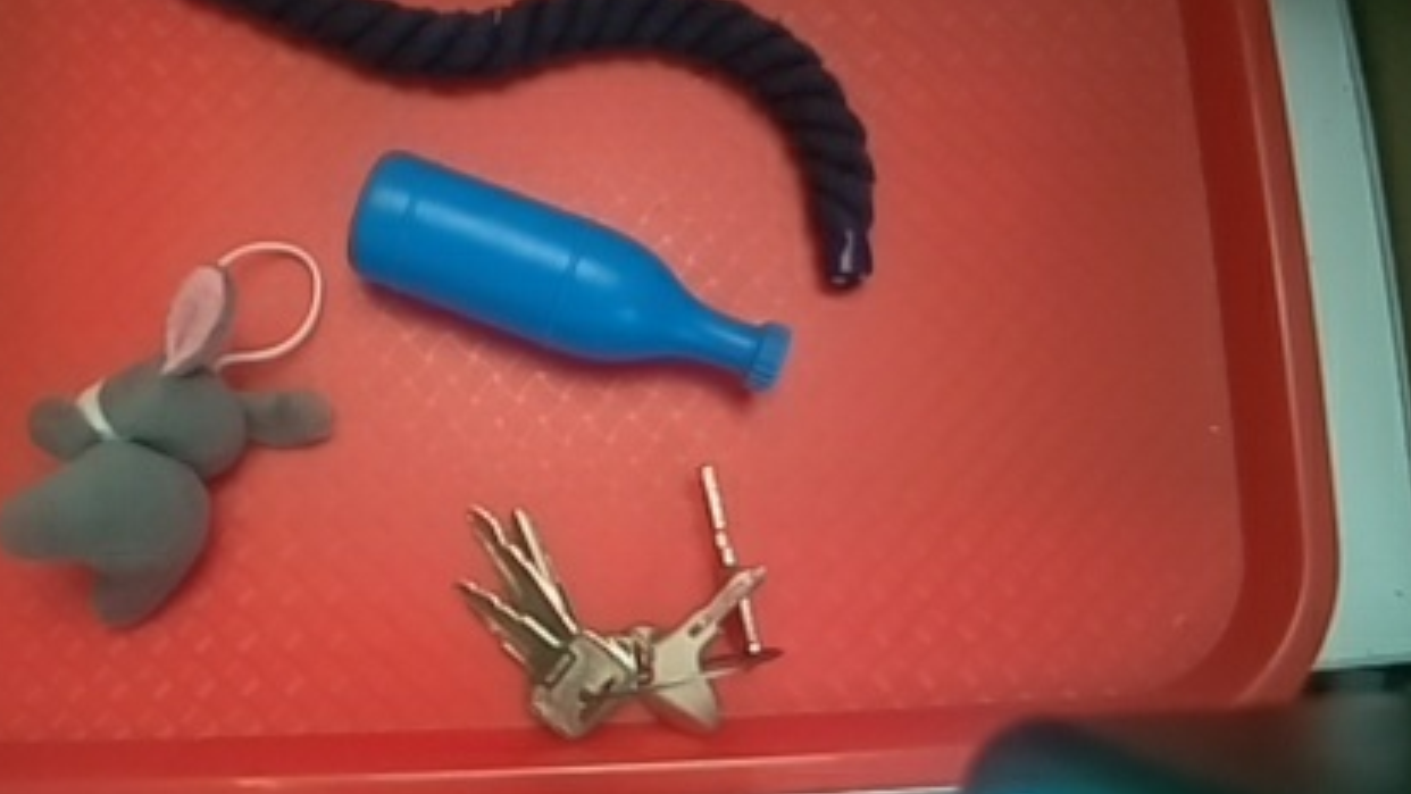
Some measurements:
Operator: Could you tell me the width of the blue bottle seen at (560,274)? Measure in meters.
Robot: 0.03m
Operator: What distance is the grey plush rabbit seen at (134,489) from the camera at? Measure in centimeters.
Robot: 27cm
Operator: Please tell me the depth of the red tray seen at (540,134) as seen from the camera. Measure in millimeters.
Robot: 303mm
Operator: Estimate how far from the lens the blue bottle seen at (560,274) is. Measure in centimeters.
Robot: 27cm
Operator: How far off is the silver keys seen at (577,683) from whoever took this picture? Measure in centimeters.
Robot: 28cm
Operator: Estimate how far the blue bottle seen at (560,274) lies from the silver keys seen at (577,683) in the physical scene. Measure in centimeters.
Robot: 10cm
